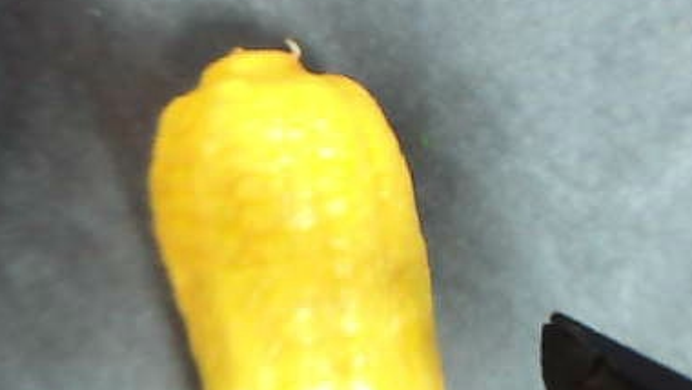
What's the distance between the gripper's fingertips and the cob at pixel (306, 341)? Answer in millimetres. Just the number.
10

